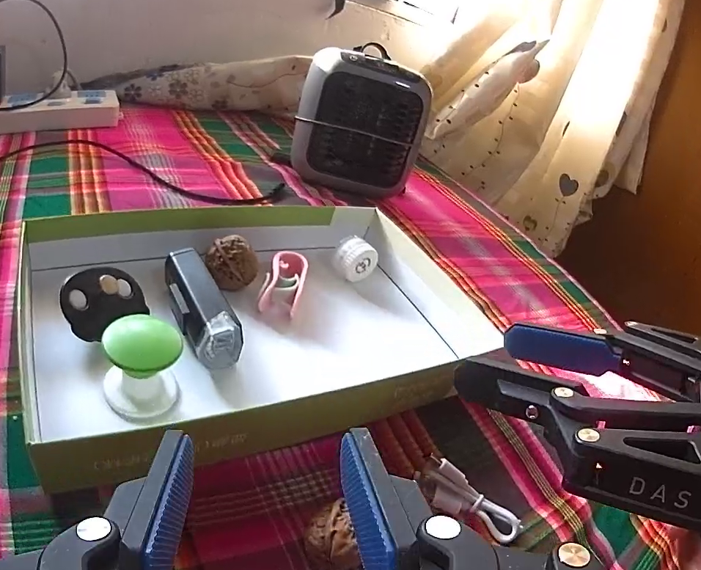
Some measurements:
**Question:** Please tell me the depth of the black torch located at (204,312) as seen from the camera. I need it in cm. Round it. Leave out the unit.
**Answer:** 20

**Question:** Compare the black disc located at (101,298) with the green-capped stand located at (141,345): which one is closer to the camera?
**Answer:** green-capped stand

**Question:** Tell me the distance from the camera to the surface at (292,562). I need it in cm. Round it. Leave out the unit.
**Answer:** 15

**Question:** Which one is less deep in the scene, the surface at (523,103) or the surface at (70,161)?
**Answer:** surface at (70,161)

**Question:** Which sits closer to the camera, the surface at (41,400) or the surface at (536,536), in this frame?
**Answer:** surface at (41,400)

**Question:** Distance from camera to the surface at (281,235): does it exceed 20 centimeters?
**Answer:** Yes.

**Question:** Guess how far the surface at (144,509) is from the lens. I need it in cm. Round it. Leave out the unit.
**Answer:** 7

